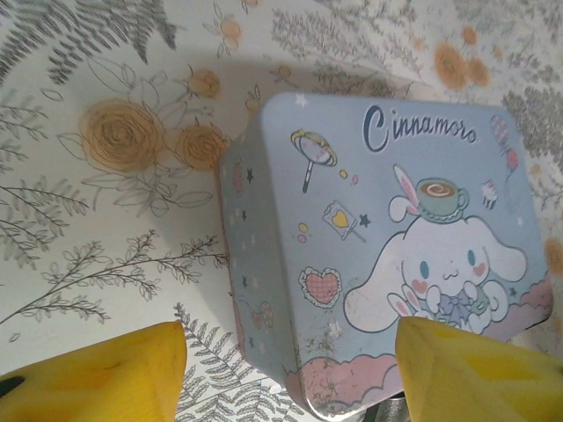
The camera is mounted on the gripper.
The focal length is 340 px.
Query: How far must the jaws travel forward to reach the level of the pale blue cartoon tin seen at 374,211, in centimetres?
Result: Something like 6.4 centimetres.
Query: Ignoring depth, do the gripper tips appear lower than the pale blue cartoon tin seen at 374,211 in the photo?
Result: Yes.
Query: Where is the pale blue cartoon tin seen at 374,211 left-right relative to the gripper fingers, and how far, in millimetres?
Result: Estimate: 37 millimetres right.
